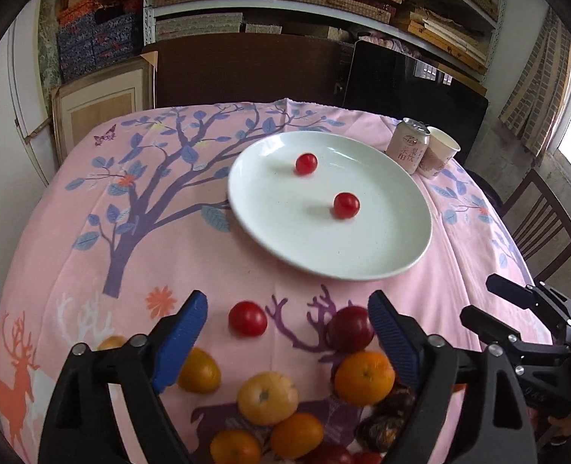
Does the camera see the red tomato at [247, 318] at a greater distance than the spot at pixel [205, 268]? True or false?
false
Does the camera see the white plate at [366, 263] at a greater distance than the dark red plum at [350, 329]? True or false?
true
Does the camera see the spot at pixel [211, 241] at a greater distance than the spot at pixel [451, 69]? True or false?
false
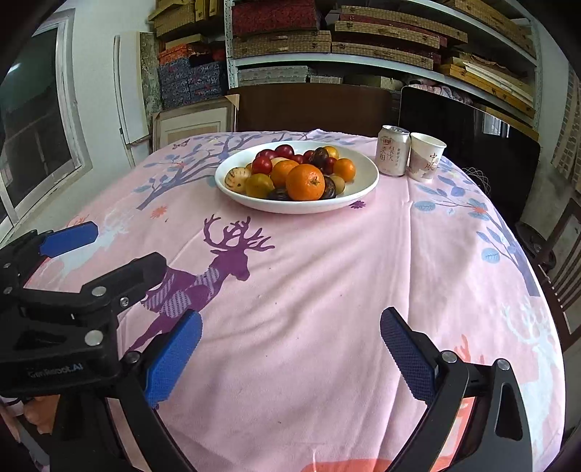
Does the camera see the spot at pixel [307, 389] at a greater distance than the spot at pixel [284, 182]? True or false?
false
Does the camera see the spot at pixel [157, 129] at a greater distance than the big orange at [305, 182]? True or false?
true
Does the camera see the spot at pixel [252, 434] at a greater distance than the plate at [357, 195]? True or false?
false
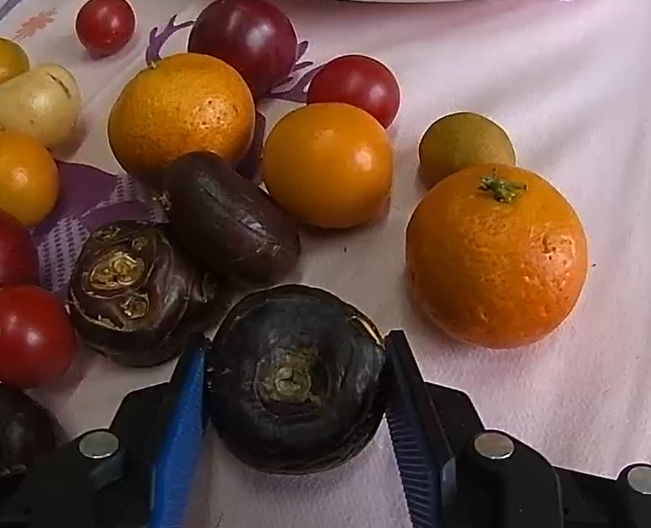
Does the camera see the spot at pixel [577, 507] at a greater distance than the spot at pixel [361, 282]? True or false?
false
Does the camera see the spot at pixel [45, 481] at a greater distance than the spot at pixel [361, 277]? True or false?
false
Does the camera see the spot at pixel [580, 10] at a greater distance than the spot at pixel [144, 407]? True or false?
true
